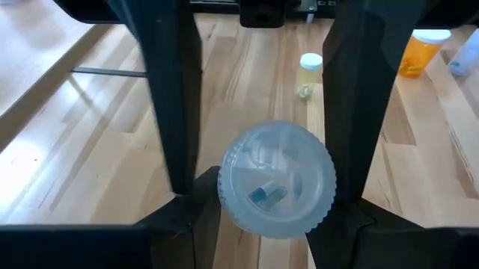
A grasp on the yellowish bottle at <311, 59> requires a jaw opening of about 2.4 centimetres.
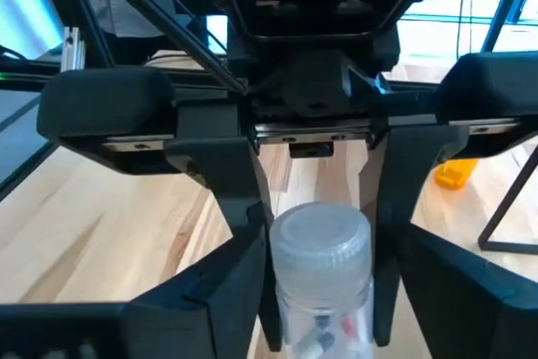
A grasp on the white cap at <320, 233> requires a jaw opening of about 3.1 centimetres.
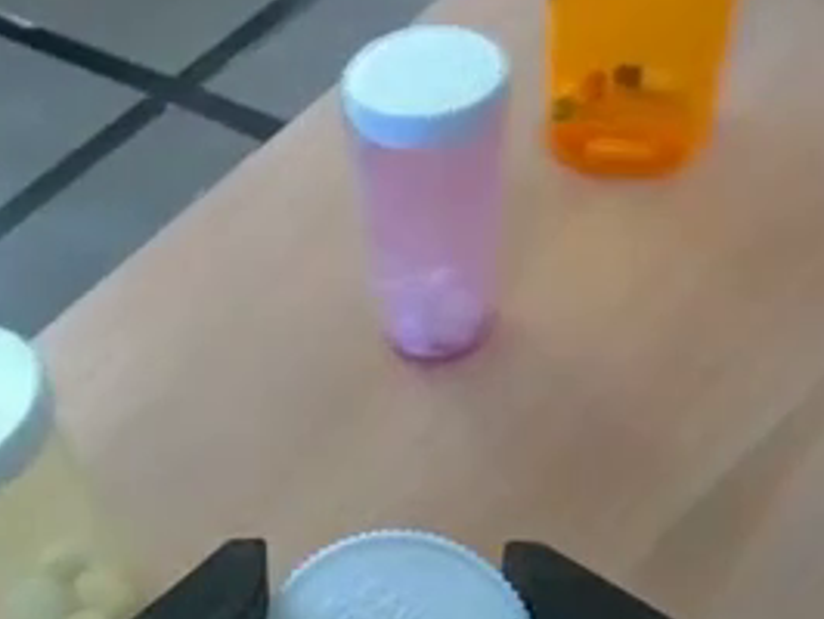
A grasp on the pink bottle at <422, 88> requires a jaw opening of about 2.5 centimetres.
